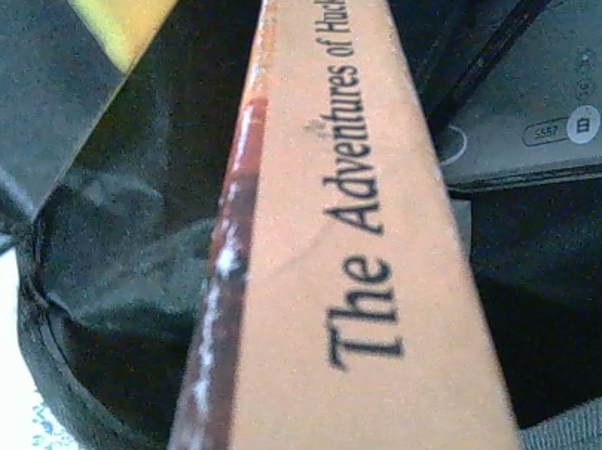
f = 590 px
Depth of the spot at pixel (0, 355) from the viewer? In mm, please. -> approx. 599 millimetres
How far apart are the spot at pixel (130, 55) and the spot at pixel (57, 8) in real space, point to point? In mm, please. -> approx. 17 millimetres
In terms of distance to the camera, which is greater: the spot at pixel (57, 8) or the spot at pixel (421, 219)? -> the spot at pixel (57, 8)
